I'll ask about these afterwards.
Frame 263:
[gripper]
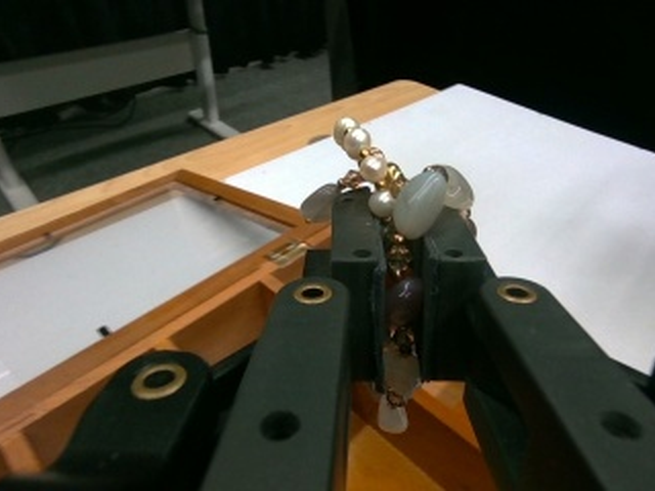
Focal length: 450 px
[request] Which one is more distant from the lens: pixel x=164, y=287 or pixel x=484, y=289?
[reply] pixel x=164, y=287
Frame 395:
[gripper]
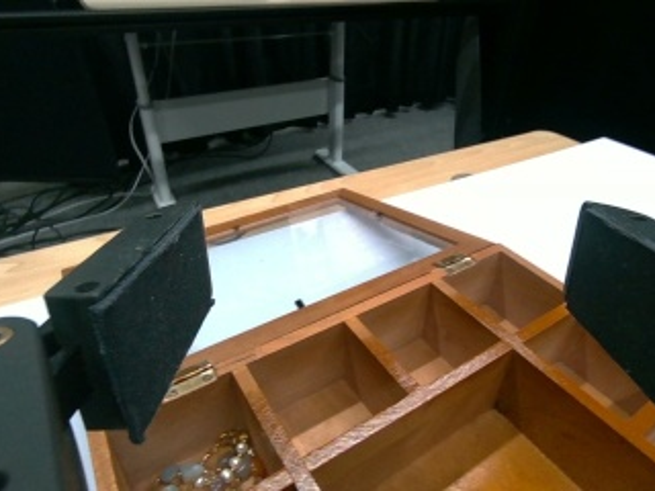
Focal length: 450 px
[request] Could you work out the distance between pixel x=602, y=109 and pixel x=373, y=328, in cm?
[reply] 125.3
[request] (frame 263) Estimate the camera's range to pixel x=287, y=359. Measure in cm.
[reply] 6.2
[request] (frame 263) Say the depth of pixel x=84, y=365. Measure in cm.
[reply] 21.0
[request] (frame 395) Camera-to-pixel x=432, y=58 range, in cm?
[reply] 262.9
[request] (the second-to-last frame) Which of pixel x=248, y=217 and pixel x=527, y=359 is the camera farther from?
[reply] pixel x=248, y=217
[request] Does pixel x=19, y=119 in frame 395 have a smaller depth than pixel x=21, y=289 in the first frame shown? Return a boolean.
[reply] false
